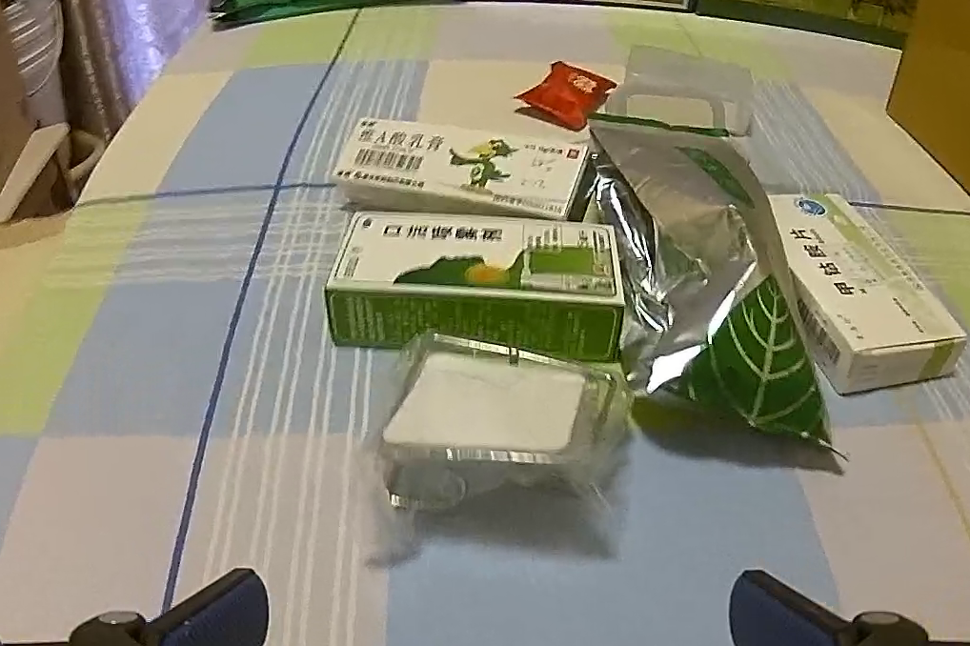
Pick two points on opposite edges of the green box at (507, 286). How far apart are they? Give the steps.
Real size: about 11.2 cm
Endpoints: (331, 274), (623, 294)
Apparent size = sqrt((623 - 331)^2 + (294 - 274)^2) = 293 px
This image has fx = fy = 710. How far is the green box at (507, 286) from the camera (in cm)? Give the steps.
Distance = focal length * real size / apparent size = 710 * 11.2 / 293 = 27.1 cm
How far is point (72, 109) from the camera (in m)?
1.322
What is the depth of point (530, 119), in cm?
42.0
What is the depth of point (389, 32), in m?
0.512
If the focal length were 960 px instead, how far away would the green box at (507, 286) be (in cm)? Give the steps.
Distance = focal length * real size / apparent size = 960 * 11.2 / 293 = 36.7 cm
